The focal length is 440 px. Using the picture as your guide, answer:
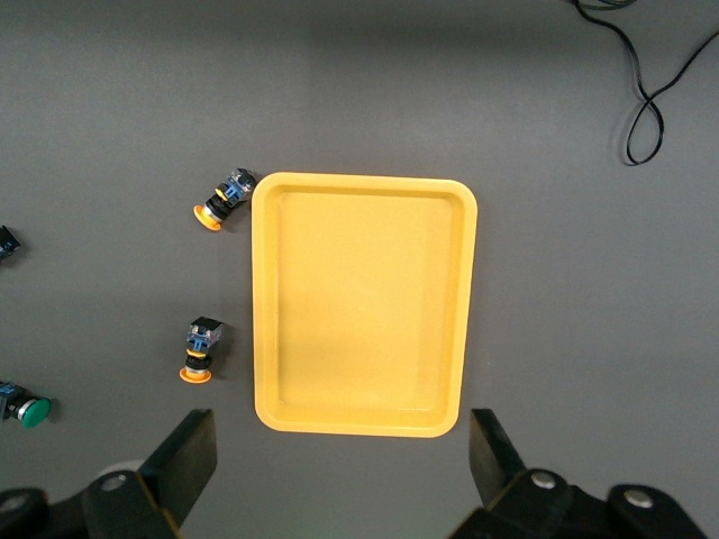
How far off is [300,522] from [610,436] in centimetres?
46.3

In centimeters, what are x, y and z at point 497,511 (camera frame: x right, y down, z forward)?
(2.8, 5.0, 9.0)

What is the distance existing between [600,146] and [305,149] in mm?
358

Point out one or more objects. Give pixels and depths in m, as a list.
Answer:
- yellow tray (360,304): 0.566 m

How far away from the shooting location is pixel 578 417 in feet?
1.959

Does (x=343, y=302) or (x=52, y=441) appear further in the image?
(x=52, y=441)

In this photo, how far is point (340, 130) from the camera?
0.524 m

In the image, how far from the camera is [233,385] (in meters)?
0.596

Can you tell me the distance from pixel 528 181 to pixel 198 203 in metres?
0.411

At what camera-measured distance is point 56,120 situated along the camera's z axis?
52.6 cm

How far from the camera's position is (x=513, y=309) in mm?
566

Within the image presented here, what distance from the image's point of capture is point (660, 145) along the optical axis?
1.709ft

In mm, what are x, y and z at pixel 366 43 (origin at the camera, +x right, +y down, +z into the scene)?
(5, -265, 503)

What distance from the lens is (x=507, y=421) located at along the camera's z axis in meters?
0.600

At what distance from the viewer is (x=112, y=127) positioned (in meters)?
0.527

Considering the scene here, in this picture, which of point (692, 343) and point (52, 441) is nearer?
point (692, 343)

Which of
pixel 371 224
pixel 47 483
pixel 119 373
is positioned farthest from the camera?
pixel 47 483

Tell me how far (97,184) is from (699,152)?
743 mm
